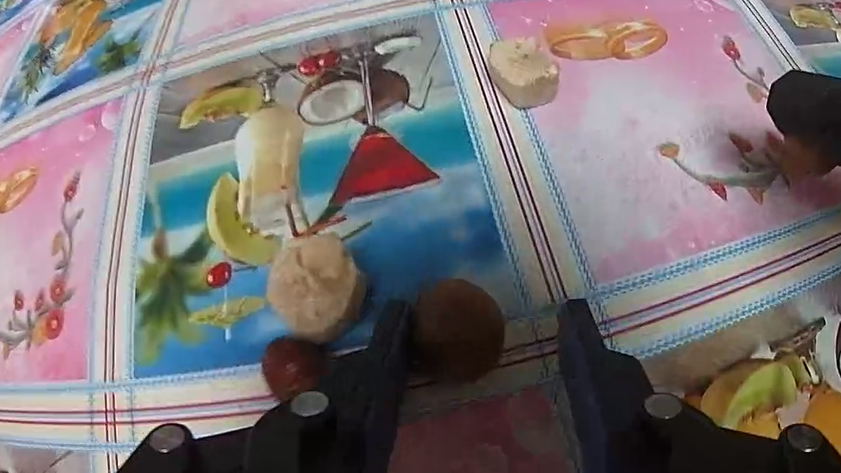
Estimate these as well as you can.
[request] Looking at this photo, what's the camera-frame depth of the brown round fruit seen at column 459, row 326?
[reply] 10.9cm or so.
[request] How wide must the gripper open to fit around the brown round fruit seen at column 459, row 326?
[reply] Around 2.1cm across.
